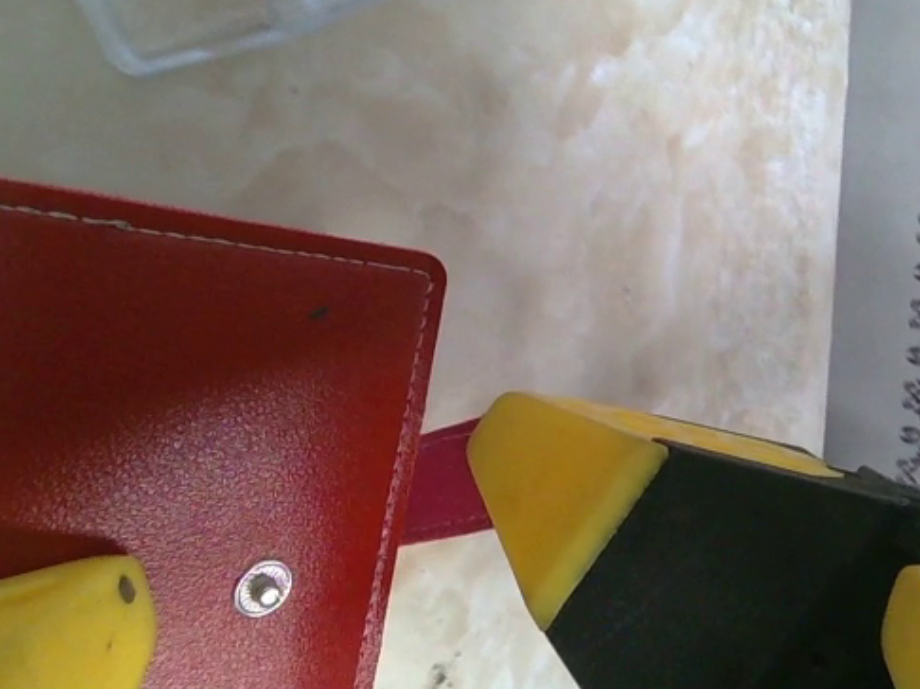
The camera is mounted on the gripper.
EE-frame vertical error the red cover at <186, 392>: up 1 inch
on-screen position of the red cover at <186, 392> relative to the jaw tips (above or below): above
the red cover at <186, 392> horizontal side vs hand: left
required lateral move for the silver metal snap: left
